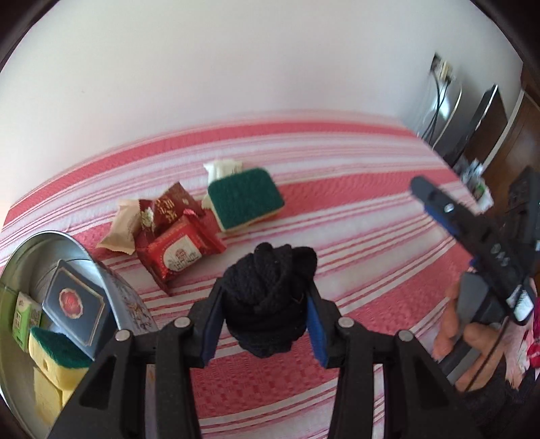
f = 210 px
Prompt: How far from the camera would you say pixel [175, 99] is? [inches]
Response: ~13 in

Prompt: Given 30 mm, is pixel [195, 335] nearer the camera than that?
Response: no

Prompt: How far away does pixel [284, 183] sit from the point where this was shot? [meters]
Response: ~0.27 m

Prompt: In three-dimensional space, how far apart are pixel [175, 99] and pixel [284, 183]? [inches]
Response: ~11 in

